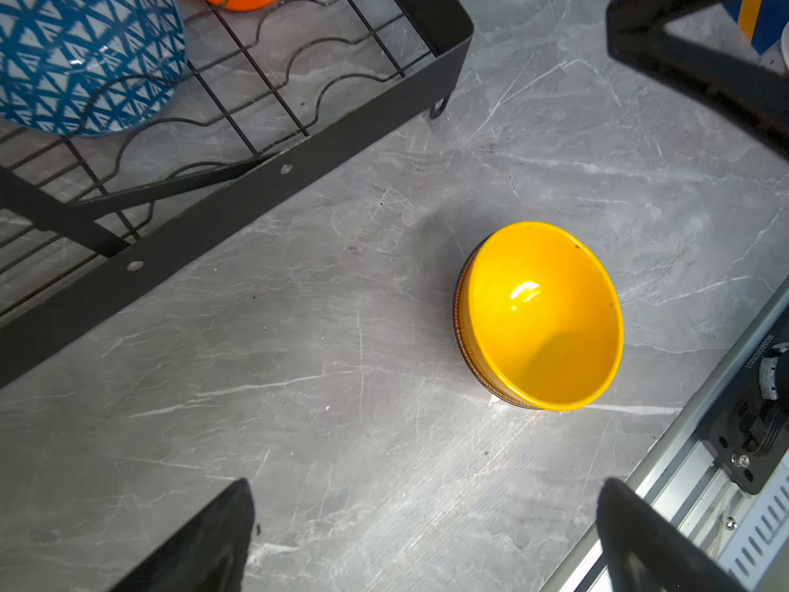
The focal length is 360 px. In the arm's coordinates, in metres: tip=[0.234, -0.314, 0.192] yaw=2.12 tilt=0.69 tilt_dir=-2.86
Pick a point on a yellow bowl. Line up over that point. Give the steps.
Yellow bowl: at (537, 306)
Spot straight below the gripper: (382, 419)
Offset right in the picture ≈ 0.112 m
Offset up in the picture ≈ 0.077 m
Picture right, in the arm's axes = (cos(yaw), sin(yaw)) = (cos(2.12), sin(2.12)) = (-0.522, 0.853)
Picture up, in the arm's axes = (-sin(yaw), cos(yaw)) = (-0.853, -0.522)
Move = offset right · picture right + offset up · picture up = 0.112 · (-0.522, 0.853) + 0.077 · (-0.853, -0.522) = (-0.124, 0.055) m
Target = tip + move = (0.234, -0.314) + (-0.124, 0.055) = (0.110, -0.259) m
Distance to move = √((-0.124)² + 0.055²) = 0.136 m
Lined up before the move (within 0.02 m)? 0.136 ≥ 0.02, so no
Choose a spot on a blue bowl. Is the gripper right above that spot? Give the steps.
Blue bowl: at (50, 54)
Spot straight below the gripper: (382, 419)
Offset right in the picture ≈ -0.216 m
Offset up in the picture ≈ 0.218 m
Picture right, in the arm's axes = (cos(yaw), sin(yaw)) = (cos(2.12), sin(2.12)) = (-0.522, 0.853)
Picture up, in the arm's axes = (-sin(yaw), cos(yaw)) = (-0.853, -0.522)
Move = offset right · picture right + offset up · picture up = -0.216 · (-0.522, 0.853) + 0.218 · (-0.853, -0.522) = (-0.073, -0.298) m
Target = tip + move = (0.234, -0.314) + (-0.073, -0.298) = (0.161, -0.612) m
Distance to move = √((-0.073)² + (-0.298)²) = 0.307 m
Lined up (within 0.02 m)? 0.307 ≥ 0.02, so no
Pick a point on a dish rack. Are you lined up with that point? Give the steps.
Dish rack: at (68, 222)
Spot straight below the gripper: (382, 419)
Offset right in the picture ≈ -0.141 m
Offset up in the picture ≈ 0.091 m
Picture right, in the arm's axes = (cos(yaw), sin(yaw)) = (cos(2.12), sin(2.12)) = (-0.522, 0.853)
Picture up, in the arm's axes = (-sin(yaw), cos(yaw)) = (-0.853, -0.522)
Move = offset right · picture right + offset up · picture up = -0.141 · (-0.522, 0.853) + 0.091 · (-0.853, -0.522) = (-0.004, -0.168) m
Target = tip + move = (0.234, -0.314) + (-0.004, -0.168) = (0.230, -0.482) m
Distance to move = √((-0.004)² + (-0.168)²) = 0.168 m
Lined up (within 0.02 m)? 0.168 ≥ 0.02, so no
